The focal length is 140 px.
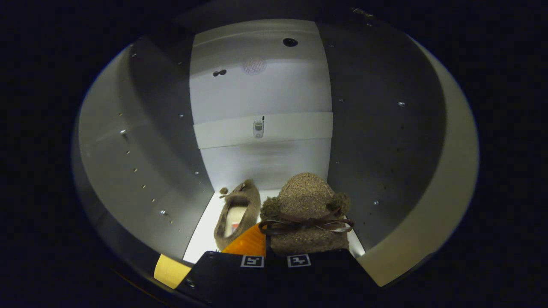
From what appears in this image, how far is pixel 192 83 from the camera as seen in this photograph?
240mm

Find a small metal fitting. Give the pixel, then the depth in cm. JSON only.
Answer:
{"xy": [258, 128], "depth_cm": 30.4}

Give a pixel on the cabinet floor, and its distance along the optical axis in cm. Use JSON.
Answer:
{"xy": [203, 237], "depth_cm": 21.2}

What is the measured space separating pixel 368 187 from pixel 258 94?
0.29 m

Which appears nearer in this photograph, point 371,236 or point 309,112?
point 371,236

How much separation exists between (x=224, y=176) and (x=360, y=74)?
0.41 metres

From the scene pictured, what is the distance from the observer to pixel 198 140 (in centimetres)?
31.1

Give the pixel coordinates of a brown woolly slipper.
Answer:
[306,205]

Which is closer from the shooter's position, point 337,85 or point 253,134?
point 337,85

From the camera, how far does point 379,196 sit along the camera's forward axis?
15.4 centimetres

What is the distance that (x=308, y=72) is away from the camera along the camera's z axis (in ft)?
0.80

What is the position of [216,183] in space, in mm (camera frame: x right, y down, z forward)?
(-180, 81, 381)

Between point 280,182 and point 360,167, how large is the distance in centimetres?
21.9

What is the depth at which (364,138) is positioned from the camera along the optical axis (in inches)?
7.28

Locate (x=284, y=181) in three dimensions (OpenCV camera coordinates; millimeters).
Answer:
(20, 68, 374)

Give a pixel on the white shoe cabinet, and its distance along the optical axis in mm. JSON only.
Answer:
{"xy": [266, 94], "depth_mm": 269}

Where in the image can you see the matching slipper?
(237, 212)

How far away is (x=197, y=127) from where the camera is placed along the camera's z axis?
0.965 ft

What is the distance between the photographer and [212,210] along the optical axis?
0.30m

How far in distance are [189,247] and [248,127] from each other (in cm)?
32.5

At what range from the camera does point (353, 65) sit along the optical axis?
0.498ft
